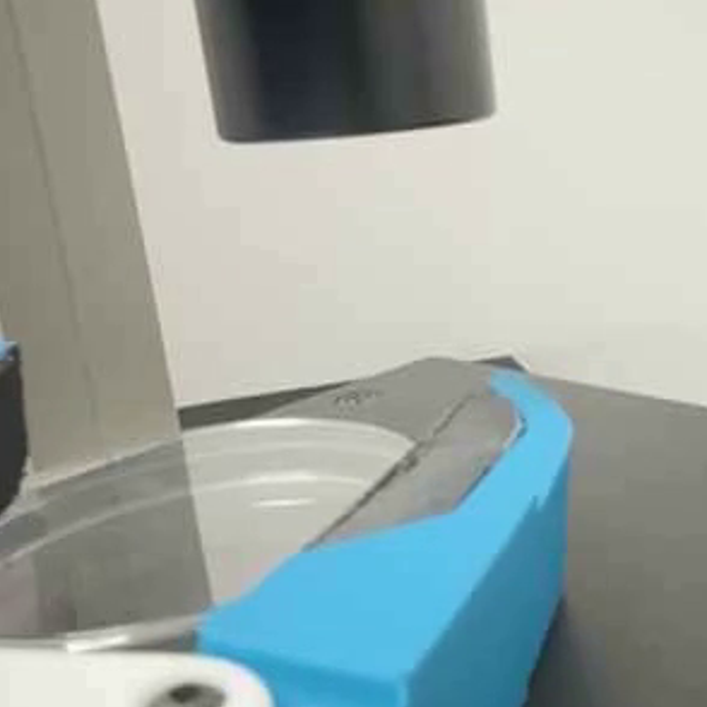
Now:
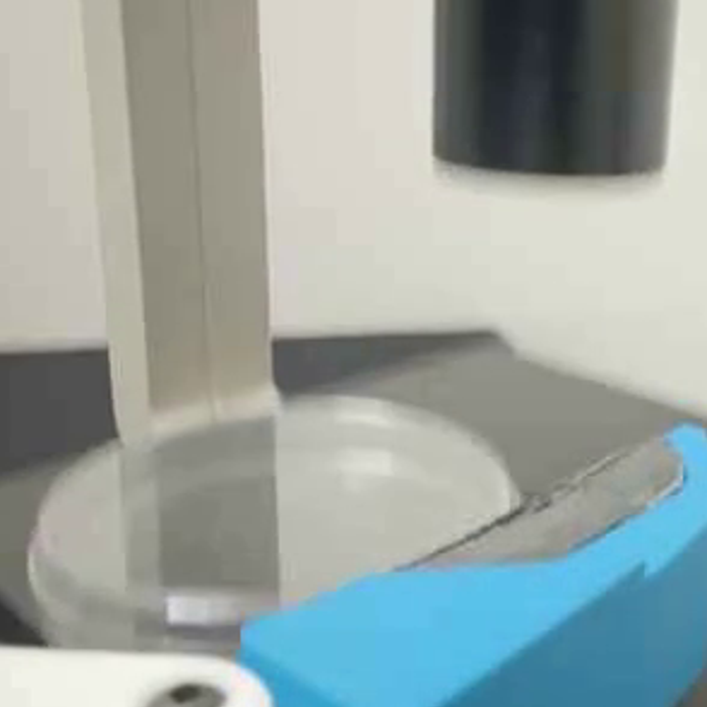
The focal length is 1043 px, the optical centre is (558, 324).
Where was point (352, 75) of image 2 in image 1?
hidden
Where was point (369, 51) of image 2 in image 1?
hidden
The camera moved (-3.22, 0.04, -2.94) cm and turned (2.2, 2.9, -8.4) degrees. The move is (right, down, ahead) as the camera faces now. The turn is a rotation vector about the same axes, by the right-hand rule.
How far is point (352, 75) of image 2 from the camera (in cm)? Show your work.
Same point in image 1: hidden, so can't triangulate
Depth ≈ 60.1 cm
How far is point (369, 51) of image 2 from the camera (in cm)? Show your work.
Same point in image 1: hidden, so can't triangulate
Depth ≈ 59.7 cm
